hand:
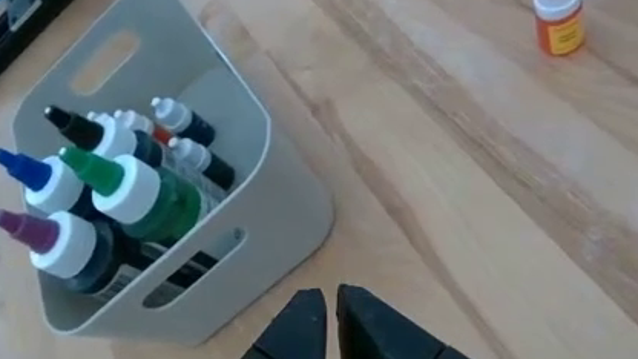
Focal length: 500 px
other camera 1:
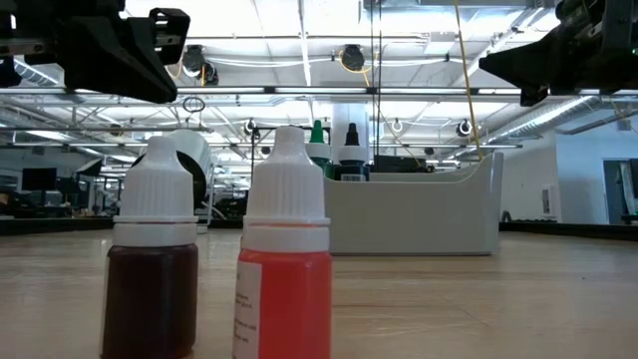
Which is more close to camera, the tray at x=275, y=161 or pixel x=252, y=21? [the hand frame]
Between pixel x=252, y=21 and the tray at x=275, y=161, the nearer to the camera turns out to be the tray at x=275, y=161.

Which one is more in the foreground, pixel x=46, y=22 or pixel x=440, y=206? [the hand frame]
Looking at pixel x=46, y=22 and pixel x=440, y=206, the camera sits closer to pixel x=440, y=206.

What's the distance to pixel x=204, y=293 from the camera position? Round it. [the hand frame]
The estimated depth of pixel x=204, y=293 from the camera is 0.23 meters.

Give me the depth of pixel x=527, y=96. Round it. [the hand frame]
The range from the camera to pixel x=527, y=96 is 0.25 meters.

